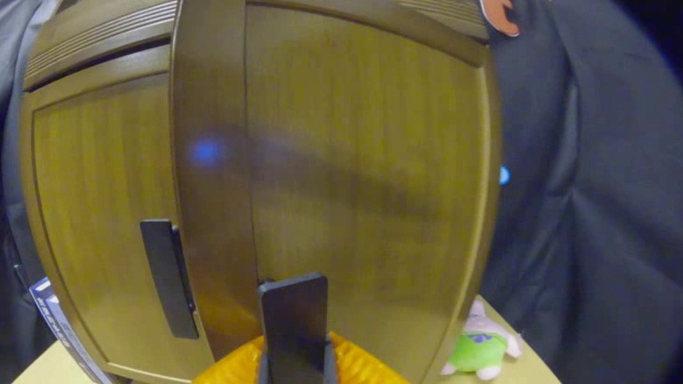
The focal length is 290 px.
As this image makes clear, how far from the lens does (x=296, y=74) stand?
11.4cm

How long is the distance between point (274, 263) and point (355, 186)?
57 mm

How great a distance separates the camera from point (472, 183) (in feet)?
0.517

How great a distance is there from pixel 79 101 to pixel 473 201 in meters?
0.247

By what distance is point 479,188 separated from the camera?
6.31 inches

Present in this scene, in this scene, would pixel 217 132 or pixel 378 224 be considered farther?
pixel 378 224

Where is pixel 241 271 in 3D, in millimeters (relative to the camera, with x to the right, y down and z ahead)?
(-45, 41, 117)

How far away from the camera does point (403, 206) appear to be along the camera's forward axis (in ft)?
0.470

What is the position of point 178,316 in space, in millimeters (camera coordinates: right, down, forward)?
(-93, 81, 127)

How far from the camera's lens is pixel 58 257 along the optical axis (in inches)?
4.58

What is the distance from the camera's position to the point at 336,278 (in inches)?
5.51

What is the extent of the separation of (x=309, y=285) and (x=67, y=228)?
16.5 centimetres

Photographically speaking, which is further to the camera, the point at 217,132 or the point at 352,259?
the point at 352,259

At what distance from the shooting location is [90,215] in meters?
0.116

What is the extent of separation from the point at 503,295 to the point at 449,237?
74.5cm

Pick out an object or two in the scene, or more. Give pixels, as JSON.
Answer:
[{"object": "small plush toy", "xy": [479, 347]}]

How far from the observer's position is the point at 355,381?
0.084 m

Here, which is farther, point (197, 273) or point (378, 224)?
point (378, 224)
